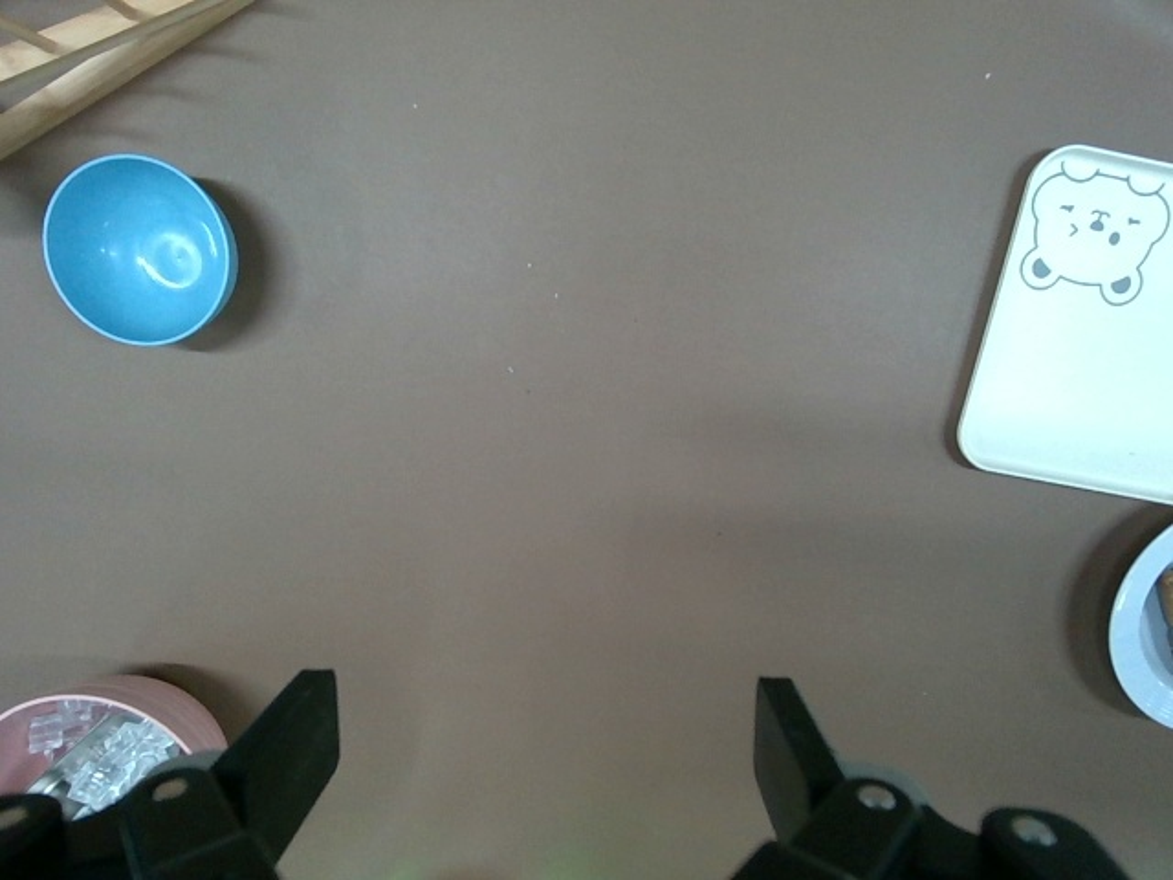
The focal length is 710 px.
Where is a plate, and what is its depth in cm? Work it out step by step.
Location: (1069, 402)
Edges: (1062, 482), (1121, 154)
Apparent size = √((1121 - 1062)² + (482 - 154)²) = 333 px
Real size ≈ 27.0 cm
Depth = focal length × real size / apparent size = 710 × 27.0 / 333 = 57.6 cm
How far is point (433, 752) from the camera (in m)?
0.648
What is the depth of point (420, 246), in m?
0.569
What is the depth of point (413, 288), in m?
0.574
